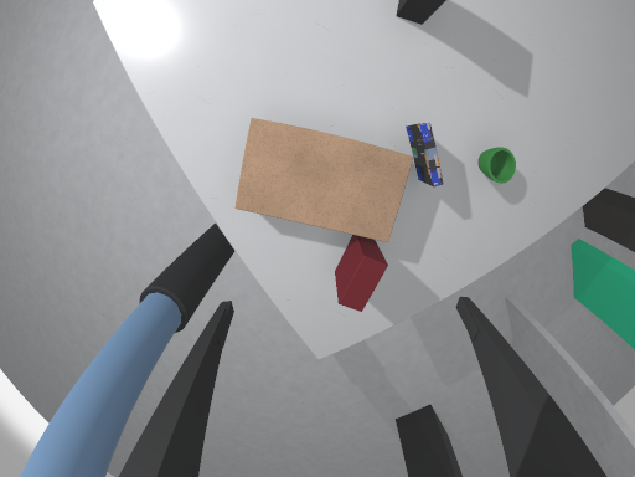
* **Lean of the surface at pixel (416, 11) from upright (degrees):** 0°
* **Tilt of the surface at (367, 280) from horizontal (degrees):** 0°
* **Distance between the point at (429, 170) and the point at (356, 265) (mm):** 135 mm
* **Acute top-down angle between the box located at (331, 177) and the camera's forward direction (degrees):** 77°
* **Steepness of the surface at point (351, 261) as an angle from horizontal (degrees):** 90°
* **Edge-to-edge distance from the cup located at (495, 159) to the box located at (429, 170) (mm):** 74 mm
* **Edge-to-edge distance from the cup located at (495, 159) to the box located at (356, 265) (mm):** 173 mm
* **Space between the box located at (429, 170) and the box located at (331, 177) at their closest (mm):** 14 mm
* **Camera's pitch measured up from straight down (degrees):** 20°
